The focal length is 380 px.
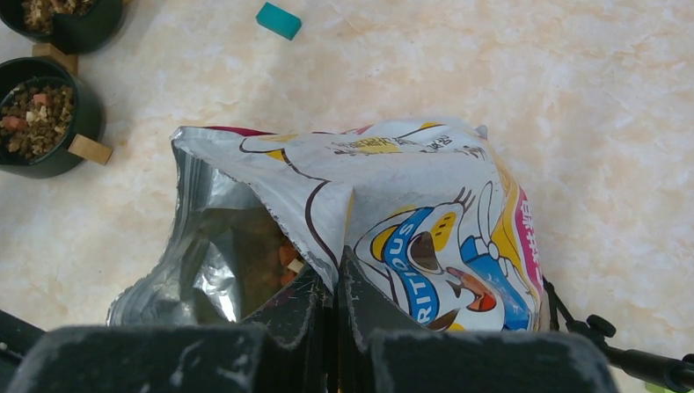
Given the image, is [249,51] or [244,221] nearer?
[244,221]

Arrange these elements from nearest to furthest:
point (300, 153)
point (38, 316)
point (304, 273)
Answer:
point (304, 273) < point (300, 153) < point (38, 316)

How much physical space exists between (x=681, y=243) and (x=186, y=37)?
23.80 inches

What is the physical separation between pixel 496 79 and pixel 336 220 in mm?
383

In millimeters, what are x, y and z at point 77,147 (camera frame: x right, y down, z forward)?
(-284, -52, 395)

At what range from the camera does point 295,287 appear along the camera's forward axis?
98 mm

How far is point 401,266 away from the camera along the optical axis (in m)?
0.189

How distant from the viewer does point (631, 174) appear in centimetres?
41.1

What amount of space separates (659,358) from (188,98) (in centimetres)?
49.1

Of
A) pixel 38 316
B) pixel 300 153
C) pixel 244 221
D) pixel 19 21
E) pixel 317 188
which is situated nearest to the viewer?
pixel 317 188

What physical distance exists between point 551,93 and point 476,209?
29.4cm

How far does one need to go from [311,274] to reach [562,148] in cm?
40.6

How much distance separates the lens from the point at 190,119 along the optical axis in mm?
445

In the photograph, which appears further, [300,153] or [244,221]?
[244,221]

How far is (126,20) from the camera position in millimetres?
476

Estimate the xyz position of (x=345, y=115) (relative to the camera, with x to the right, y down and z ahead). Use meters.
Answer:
(-0.002, -0.093, 0.438)

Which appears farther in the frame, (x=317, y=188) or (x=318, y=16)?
(x=318, y=16)

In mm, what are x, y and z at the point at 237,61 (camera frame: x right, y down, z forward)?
(-132, -163, 458)

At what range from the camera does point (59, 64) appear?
0.412m

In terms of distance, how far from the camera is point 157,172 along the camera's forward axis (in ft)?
1.421

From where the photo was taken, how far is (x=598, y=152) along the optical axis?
1.371ft

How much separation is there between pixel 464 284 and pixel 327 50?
34.6 centimetres

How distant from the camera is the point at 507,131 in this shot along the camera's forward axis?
427 mm
